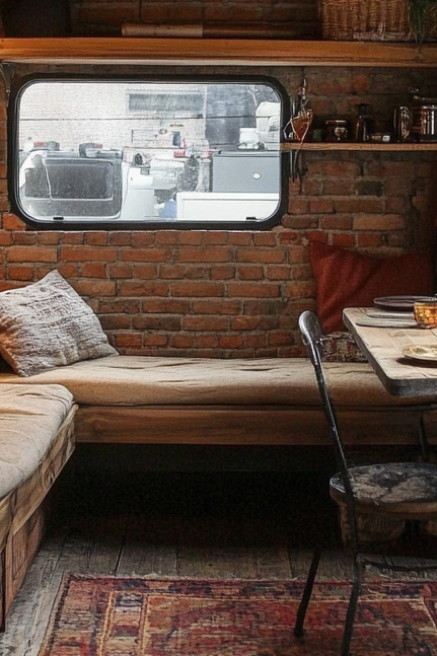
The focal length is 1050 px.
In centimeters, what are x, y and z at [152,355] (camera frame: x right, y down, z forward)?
(-32, 13, 507)

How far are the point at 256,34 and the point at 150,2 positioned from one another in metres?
0.57

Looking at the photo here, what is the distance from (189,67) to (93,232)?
0.92 meters

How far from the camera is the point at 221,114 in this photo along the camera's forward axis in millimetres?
5026

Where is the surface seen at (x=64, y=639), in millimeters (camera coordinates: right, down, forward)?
(-492, 987, 3437)

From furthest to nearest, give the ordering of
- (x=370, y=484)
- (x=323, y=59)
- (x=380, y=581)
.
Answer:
(x=323, y=59)
(x=380, y=581)
(x=370, y=484)

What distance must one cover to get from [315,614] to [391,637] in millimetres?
284

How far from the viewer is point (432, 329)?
3.73 meters

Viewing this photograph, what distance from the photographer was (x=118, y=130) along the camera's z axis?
503 centimetres

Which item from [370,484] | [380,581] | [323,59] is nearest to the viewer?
[370,484]

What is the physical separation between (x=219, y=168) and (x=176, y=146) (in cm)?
23

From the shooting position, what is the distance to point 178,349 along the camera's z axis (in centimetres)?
512

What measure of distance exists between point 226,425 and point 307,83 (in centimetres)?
172

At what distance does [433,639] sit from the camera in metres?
3.43

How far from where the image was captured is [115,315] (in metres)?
5.09

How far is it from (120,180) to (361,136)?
118 cm

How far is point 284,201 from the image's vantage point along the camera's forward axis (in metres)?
5.03

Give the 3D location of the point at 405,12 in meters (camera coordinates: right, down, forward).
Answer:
(0.84, -1.42, 4.65)

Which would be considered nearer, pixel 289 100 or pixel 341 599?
pixel 341 599

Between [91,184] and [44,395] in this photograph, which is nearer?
[44,395]

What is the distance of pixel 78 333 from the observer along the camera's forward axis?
15.8ft

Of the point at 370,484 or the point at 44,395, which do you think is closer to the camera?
the point at 370,484

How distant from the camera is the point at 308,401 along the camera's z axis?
4344 millimetres
